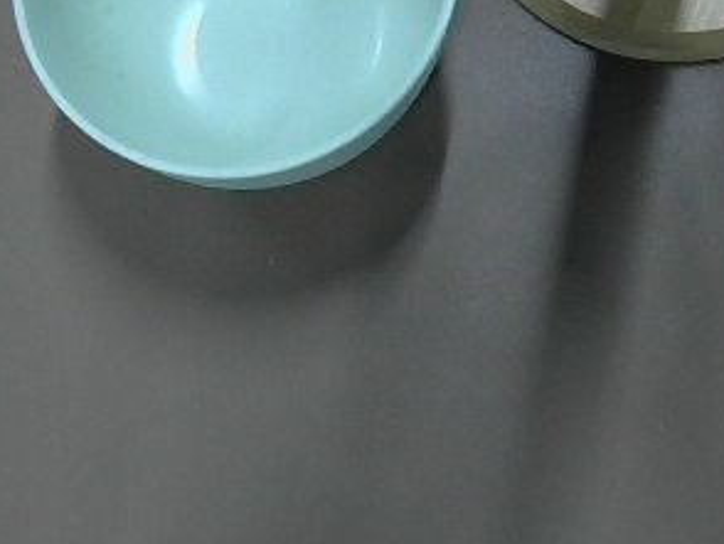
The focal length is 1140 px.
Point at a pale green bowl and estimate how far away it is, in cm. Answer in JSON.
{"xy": [232, 18], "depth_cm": 38.1}
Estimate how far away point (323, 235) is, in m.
0.379
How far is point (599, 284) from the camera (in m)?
0.369
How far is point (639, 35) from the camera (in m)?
0.369
